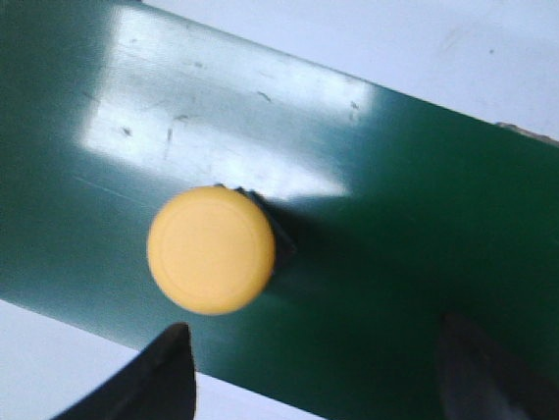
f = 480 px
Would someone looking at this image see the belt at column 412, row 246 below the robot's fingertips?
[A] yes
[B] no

B

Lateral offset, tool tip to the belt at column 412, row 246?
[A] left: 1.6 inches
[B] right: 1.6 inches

B

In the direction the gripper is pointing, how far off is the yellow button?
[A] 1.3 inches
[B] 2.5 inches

A

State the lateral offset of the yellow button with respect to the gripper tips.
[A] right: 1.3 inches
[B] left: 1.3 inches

B

